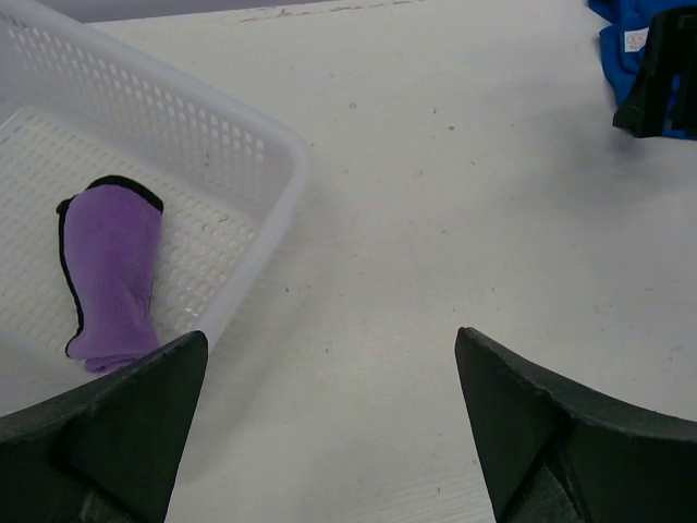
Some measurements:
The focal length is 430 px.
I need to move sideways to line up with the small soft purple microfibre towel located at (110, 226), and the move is 17.3 centimeters to the left.
